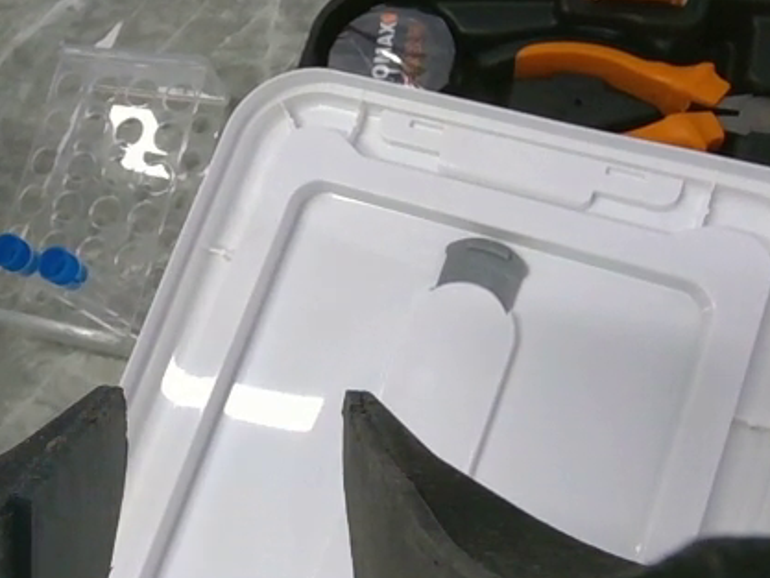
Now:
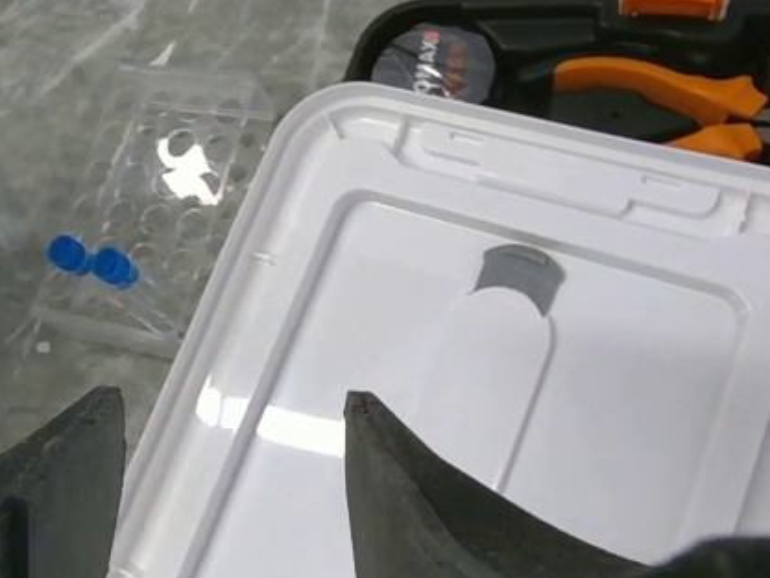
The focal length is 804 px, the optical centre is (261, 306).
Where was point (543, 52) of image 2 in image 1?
[504, 36]
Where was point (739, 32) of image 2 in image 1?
[702, 17]
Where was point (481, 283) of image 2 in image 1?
[443, 278]
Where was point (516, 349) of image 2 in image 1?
[479, 346]
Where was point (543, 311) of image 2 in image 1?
[507, 307]
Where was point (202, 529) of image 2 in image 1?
[160, 536]
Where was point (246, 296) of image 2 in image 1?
[201, 293]
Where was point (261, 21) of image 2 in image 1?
[212, 0]
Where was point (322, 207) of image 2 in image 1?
[279, 199]
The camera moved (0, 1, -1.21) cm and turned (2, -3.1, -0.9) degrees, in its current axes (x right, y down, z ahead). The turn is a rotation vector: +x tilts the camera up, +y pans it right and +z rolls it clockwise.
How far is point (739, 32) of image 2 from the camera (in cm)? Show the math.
Same point in image 1: (702, 17)
Lens distortion: small
Corrected for the turn = (702, 17) rotated by (-2, 3.1, 0.9) degrees = (759, 47)
Parallax in x = 759 - 739 = 20 px
Pixels from centre = 759 - 261 = 498 px
Depth = (focal length * move right - pixels from centre * move ahead) / parallax = (804 * 0 - 498 * (-1.21)) / 20 = (0 - (-602.58)) / 20 = 602.58 / 20 = 30.1 cm
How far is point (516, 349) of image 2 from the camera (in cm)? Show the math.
Same point in image 1: (479, 346)
Lens distortion: small
Corrected for the turn = (479, 346) rotated by (-2, 3.1, 0.9) degrees = (526, 379)
Parallax in y = 379 - 349 = 30 px
Pixels from centre = 379 - 306 = 73 px
Depth = (focal length * move down - pixels from centre * move ahead) / parallax = (804 * 1 - 73 * (-1.21)) / 30 = (804 - (-88.33)) / 30 = 892.33 / 30 = 29.7 cm
